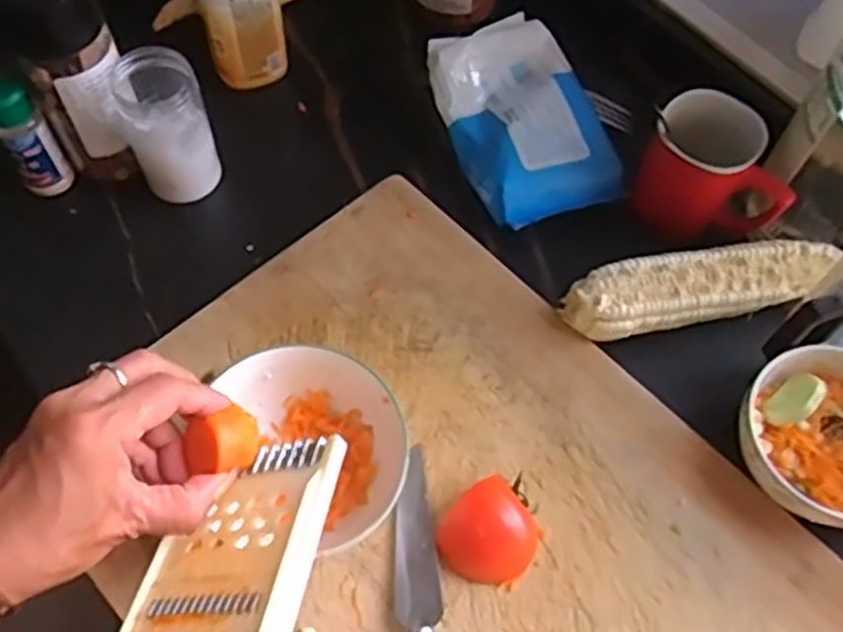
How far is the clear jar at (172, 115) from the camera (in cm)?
58.5
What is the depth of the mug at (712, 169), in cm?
58.7
